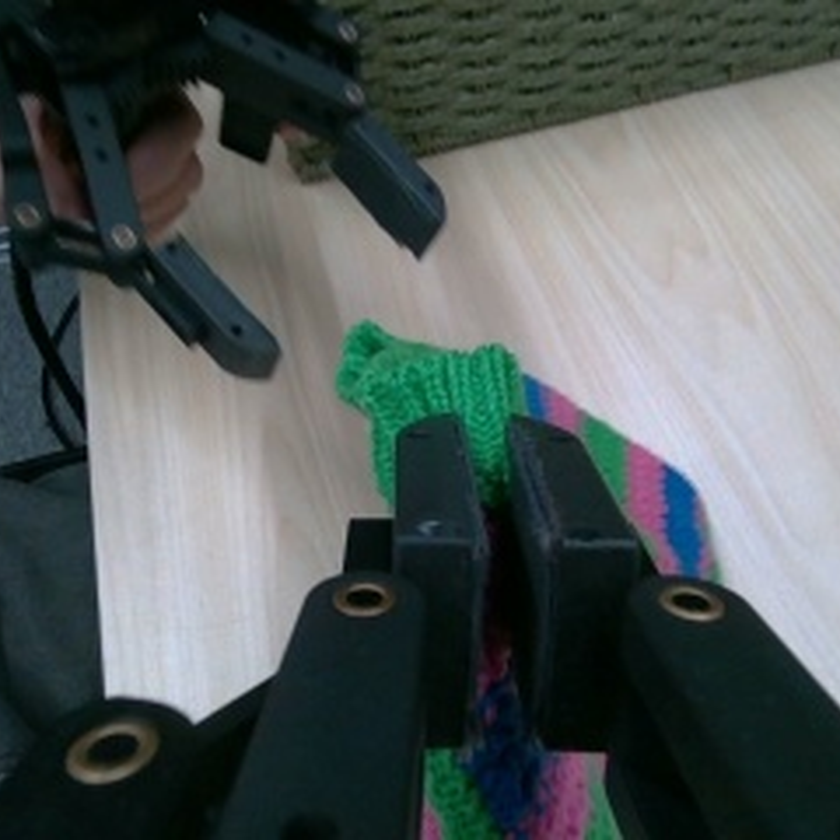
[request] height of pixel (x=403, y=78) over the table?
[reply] 42mm
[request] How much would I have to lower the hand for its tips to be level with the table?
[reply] 144mm
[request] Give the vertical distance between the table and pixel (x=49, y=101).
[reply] 123mm
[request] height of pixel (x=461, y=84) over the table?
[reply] 33mm
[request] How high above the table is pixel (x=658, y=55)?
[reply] 24mm
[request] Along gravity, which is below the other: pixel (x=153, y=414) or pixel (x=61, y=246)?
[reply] pixel (x=153, y=414)
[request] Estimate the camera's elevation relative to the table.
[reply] 244mm
